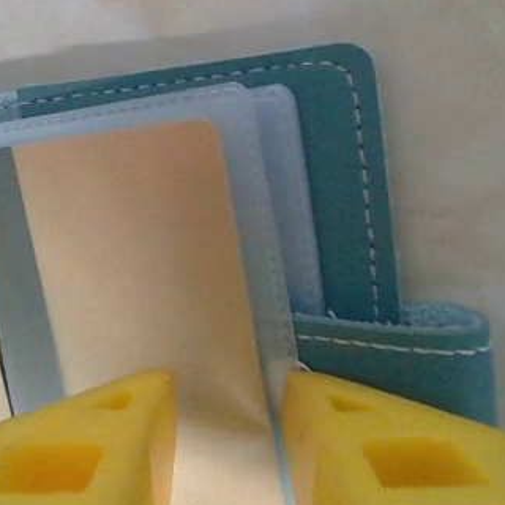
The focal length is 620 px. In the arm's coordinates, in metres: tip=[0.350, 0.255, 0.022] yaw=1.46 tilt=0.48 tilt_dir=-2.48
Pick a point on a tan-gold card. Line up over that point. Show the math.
Tan-gold card: at (127, 254)
Where the gripper would land: (245, 394)
Gap right in the image ≈ -0.017 m
Gap up in the image ≈ 0.021 m
Image right, in the arm's axes = (cos(yaw), sin(yaw)) = (cos(1.46), sin(1.46)) = (0.111, 0.994)
Image up, in the arm's axes = (-sin(yaw), cos(yaw)) = (-0.994, 0.111)
Move = gap right · image right + gap up · image up = -0.017 · (0.111, 0.994) + 0.021 · (-0.994, 0.111) = (-0.023, -0.015) m
New position = tip + move = (0.350, 0.255) + (-0.023, -0.015) = (0.327, 0.240) m
Length of the move = √((-0.023)² + (-0.015)²) = 0.027 m
Lined up before the move (within 0.02 m)? 0.027 ≥ 0.02, so no
